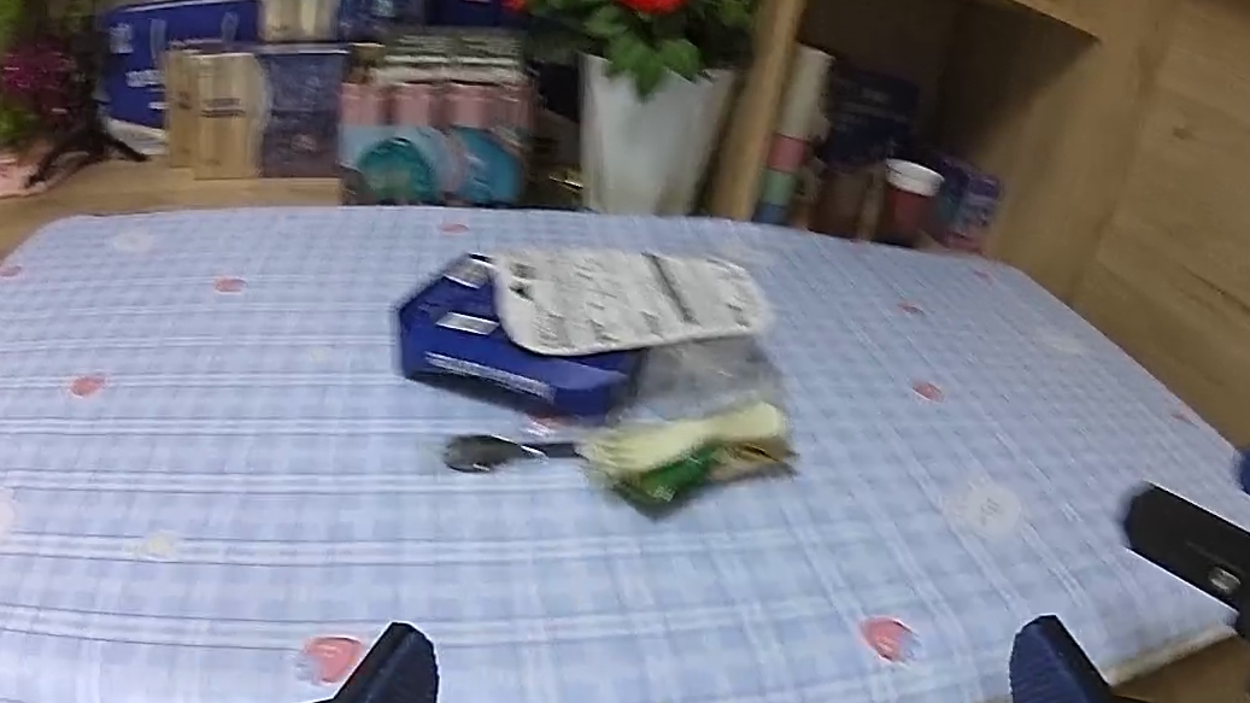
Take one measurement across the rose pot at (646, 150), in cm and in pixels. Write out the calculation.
Actual size ≈ 14.6 cm
Edge pixels: (582, 133), (713, 146)
Size in pixels = √((713 − 582)² + (146 − 133)²) = 132 px
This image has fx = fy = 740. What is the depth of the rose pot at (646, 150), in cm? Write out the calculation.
Depth = focal length × actual size ÷ size in pixels = 740 × 14.6 ÷ 132 = 81.8 cm
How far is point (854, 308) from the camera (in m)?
0.68
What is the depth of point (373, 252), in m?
0.58
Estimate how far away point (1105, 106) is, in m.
0.82
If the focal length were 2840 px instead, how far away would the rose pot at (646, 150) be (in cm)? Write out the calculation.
Depth = focal length × actual size ÷ size in pixels = 2840 × 14.6 ÷ 132 = 314.1 cm
